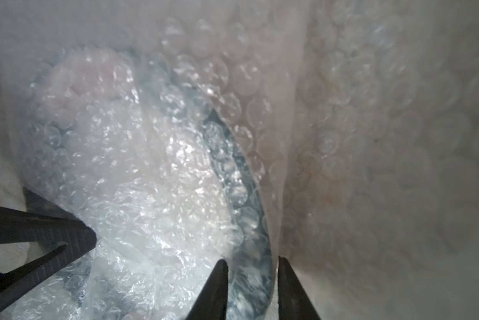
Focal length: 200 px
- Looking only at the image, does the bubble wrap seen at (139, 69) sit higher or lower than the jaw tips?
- Higher.
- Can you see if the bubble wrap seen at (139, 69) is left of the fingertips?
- Yes
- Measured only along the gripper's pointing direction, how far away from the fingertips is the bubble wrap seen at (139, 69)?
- 0.024 metres forward.
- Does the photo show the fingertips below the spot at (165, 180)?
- Yes.
